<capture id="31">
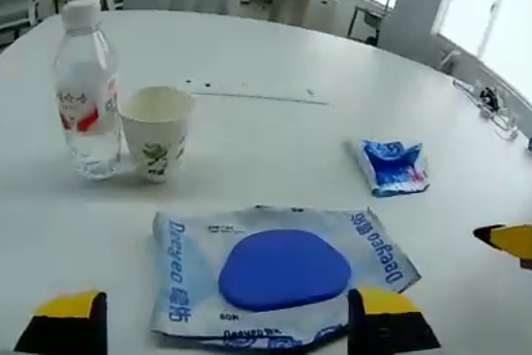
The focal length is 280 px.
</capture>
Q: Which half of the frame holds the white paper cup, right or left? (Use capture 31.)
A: Left.
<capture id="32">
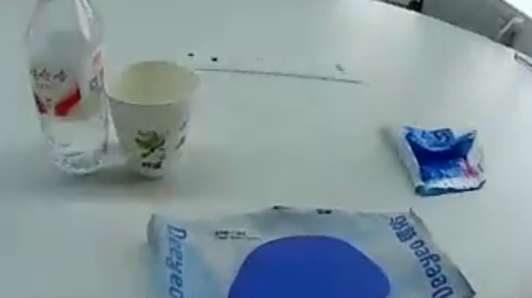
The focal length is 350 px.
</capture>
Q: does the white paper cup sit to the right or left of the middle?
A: Left.
